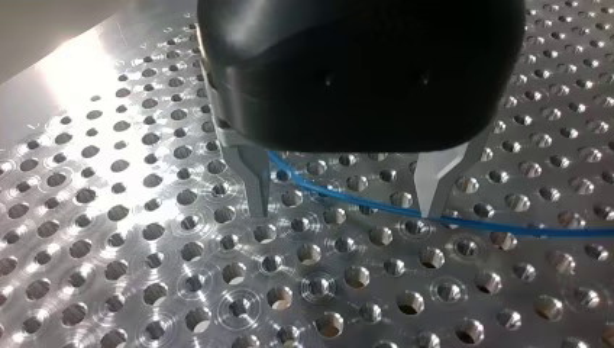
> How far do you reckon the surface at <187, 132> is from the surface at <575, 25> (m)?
0.226 meters
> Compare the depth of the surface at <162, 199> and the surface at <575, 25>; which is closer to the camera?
The surface at <162, 199>
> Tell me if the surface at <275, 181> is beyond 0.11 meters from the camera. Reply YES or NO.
YES
